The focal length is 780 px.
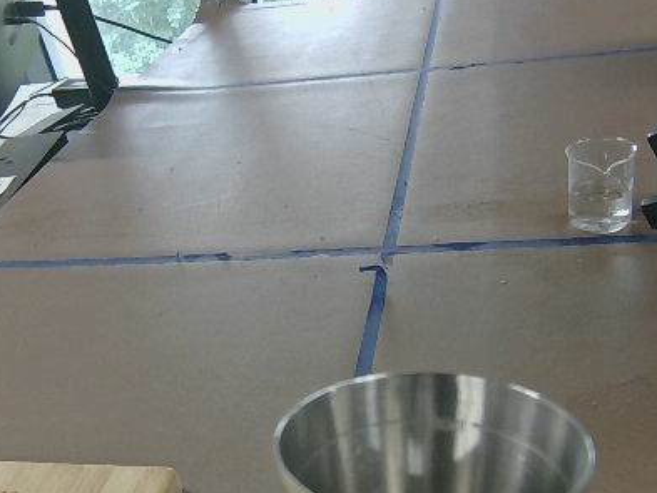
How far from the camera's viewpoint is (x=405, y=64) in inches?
38.17

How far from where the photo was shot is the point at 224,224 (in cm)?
68.5

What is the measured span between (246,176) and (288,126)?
117 mm

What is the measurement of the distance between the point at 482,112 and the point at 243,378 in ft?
1.413

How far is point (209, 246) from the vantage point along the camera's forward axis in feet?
2.147

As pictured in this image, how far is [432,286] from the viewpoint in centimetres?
55.4

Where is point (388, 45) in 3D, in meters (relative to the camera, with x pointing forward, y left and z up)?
(1.039, -0.080, 0.264)

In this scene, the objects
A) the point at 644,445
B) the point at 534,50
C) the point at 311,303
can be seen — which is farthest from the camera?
the point at 534,50

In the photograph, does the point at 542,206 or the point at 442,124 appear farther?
the point at 442,124

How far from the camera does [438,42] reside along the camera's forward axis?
101.8 centimetres

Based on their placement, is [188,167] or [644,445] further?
[188,167]

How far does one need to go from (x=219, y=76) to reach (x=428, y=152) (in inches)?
15.89

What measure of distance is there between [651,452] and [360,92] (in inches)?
23.77

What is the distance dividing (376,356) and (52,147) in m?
0.661

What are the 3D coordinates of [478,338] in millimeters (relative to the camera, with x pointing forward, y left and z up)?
(495, -97, -59)

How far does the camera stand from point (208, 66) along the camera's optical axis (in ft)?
3.577

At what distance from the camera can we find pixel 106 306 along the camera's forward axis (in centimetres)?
60.1

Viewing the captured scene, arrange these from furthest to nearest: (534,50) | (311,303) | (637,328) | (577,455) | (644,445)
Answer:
1. (534,50)
2. (311,303)
3. (637,328)
4. (644,445)
5. (577,455)

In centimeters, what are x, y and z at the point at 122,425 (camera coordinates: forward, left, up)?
(48.0, 12.7, -11.0)

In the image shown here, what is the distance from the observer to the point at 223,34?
3.982 feet

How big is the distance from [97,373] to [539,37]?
703 millimetres

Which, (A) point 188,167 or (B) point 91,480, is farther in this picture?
(A) point 188,167

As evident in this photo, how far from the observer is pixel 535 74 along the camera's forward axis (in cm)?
86.8
